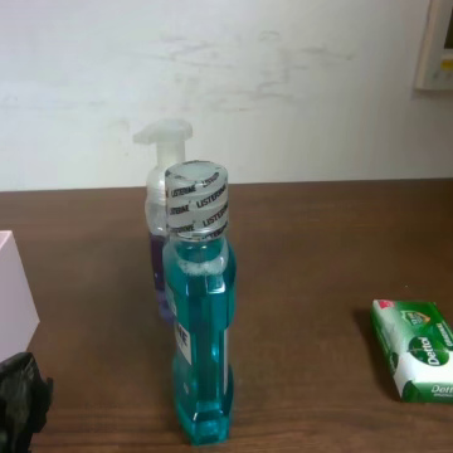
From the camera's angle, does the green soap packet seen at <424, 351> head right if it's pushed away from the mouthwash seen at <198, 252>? yes
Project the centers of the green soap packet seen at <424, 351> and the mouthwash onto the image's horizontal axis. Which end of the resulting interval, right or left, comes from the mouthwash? left
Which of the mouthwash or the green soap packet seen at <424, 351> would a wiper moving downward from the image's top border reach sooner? the mouthwash
